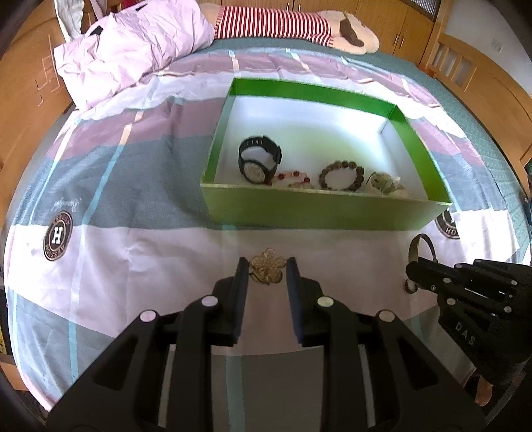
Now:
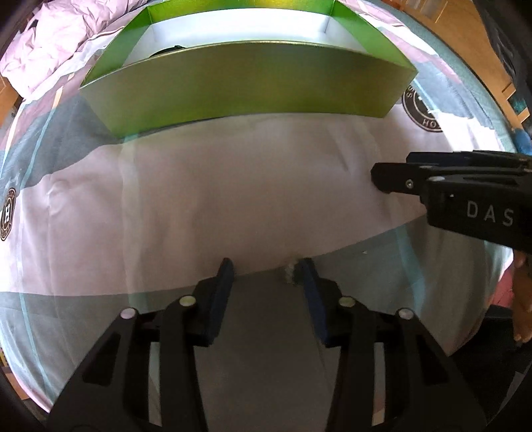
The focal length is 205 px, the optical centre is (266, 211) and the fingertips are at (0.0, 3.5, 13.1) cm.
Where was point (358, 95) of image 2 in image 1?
[404, 222]
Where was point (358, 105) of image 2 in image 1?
[401, 225]
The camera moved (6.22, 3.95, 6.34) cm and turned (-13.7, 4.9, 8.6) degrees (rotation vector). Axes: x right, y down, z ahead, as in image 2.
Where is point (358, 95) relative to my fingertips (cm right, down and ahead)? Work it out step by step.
In image 1: (404, 222)
Lens distortion: too large to triangulate
Depth by eye ≈ 14.4 cm
Right of the camera ≈ 8.0 cm
Down from the camera ≈ -10.1 cm
Offset = (right, down, depth) - fingertips = (8.0, -10.1, 14.4) - (0.0, 3.5, 13.1) = (8.0, -13.6, 1.3) cm
Between the fingers? no
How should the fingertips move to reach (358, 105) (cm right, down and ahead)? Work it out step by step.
In image 1: (401, 225)
Lens distortion: too large to triangulate
Depth by eye ≈ 15.6 cm
Right of the camera ≈ 8.5 cm
Down from the camera ≈ -9.8 cm
Offset = (right, down, depth) - fingertips = (8.5, -9.8, 15.6) - (0.0, 3.5, 13.1) = (8.5, -13.3, 2.5) cm
Between the fingers? no
